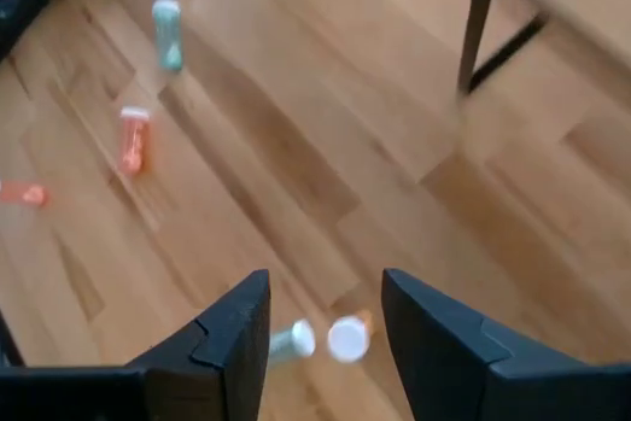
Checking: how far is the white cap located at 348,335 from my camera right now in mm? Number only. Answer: 263
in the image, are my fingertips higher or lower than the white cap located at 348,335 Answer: higher
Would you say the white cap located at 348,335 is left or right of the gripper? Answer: right
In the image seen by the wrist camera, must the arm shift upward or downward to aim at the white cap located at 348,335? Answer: down
